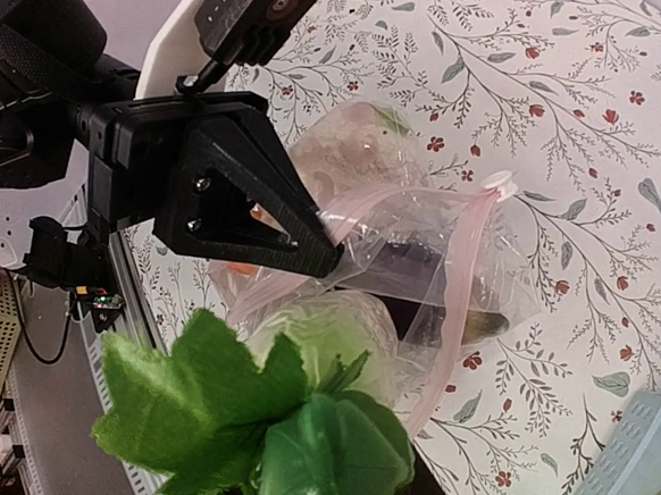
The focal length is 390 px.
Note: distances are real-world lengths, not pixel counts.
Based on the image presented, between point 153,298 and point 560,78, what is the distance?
20.89 inches

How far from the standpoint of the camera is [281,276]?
181 mm

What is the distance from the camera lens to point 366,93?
1.316 feet

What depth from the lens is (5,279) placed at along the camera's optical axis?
644 mm

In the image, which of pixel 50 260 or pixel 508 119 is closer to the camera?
pixel 508 119

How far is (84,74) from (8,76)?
1.69 inches

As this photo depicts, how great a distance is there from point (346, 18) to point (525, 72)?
245 millimetres

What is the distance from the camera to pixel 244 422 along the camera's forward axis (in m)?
0.067

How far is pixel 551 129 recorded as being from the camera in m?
0.303

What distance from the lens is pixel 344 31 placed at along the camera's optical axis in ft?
1.453

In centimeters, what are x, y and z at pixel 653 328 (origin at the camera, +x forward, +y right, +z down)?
(22.7, 25.4, 6.4)

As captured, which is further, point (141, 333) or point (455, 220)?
point (141, 333)

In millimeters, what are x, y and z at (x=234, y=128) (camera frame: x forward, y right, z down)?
(152, -40, -49)

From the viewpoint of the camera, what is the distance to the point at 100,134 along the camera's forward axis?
13.0 cm

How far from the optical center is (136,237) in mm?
511

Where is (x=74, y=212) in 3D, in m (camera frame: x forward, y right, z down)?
(0.630, -0.490, -0.066)

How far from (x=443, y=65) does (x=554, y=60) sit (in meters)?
0.120

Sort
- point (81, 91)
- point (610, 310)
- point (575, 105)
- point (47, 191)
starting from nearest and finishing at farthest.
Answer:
point (81, 91), point (610, 310), point (575, 105), point (47, 191)

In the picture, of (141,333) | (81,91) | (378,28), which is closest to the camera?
(81,91)

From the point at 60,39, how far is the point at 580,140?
38.4cm

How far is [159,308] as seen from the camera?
1.487 ft

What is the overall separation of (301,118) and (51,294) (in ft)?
1.883

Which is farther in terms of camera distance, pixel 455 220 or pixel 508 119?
pixel 508 119
